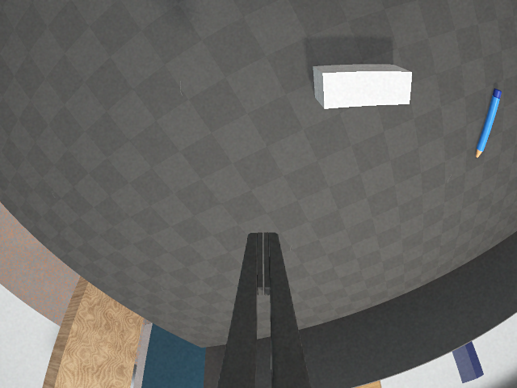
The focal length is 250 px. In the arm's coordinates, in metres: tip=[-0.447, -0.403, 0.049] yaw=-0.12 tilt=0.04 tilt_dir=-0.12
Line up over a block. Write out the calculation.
Block: at (361, 85)
Spot straight below the gripper: (256, 130)
Offset right in the picture ~ 0.082 m
Offset up in the picture ~ 0.054 m
Picture right, in the arm's axes = (cos(yaw), sin(yaw)) = (cos(-0.12), sin(-0.12)) = (0.993, -0.120)
Picture up, in the arm's axes = (-sin(yaw), cos(yaw)) = (0.120, 0.993)
Move = offset right * picture right + offset up * picture up = 0.082 * (0.993, -0.120) + 0.054 * (0.120, 0.993) = (0.088, 0.044) m
Goal = tip + move = (-0.447, -0.403) + (0.088, 0.044) = (-0.359, -0.359) m
Distance to move = sqrt(0.088**2 + 0.044**2) = 0.098 m
Lined up before the move (within 0.02 m)? 0.098 >= 0.02, so no
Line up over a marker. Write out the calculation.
Marker: at (489, 121)
Spot straight below the gripper: (256, 130)
Offset right in the picture ~ 0.286 m
Offset up in the picture ~ 0.032 m
Picture right, in the arm's axes = (cos(yaw), sin(yaw)) = (cos(-0.12), sin(-0.12)) = (0.993, -0.120)
Picture up, in the arm's axes = (-sin(yaw), cos(yaw)) = (0.120, 0.993)
Move = offset right * picture right + offset up * picture up = 0.286 * (0.993, -0.120) + 0.032 * (0.120, 0.993) = (0.288, -0.003) m
Goal = tip + move = (-0.447, -0.403) + (0.288, -0.003) = (-0.159, -0.406) m
Distance to move = sqrt(0.288**2 + (-0.003)**2) = 0.288 m
Lined up before the move (within 0.02 m)? 0.288 >= 0.02, so no
